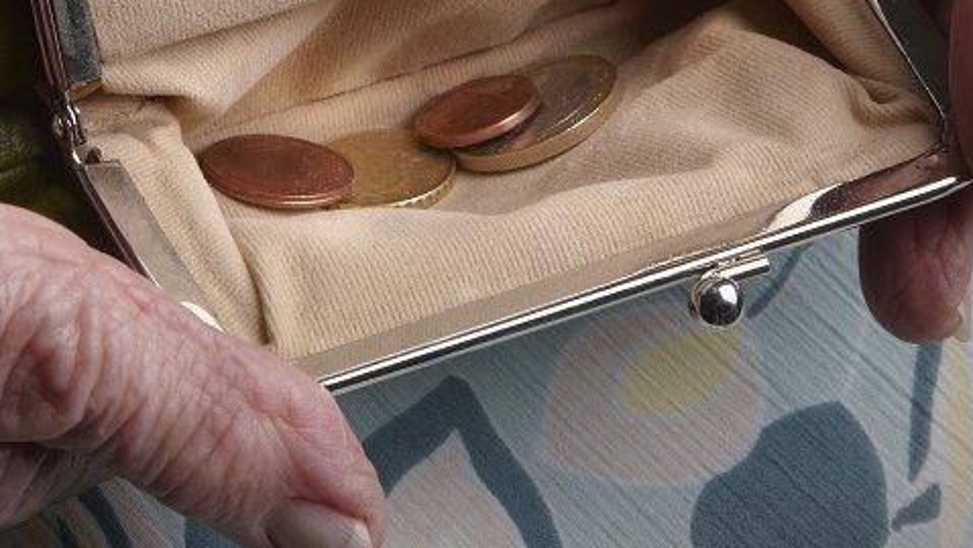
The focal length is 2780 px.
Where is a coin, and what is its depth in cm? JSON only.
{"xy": [554, 119], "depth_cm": 36.7}
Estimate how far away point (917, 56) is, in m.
0.354
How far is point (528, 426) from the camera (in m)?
0.372
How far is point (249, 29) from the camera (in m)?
0.364
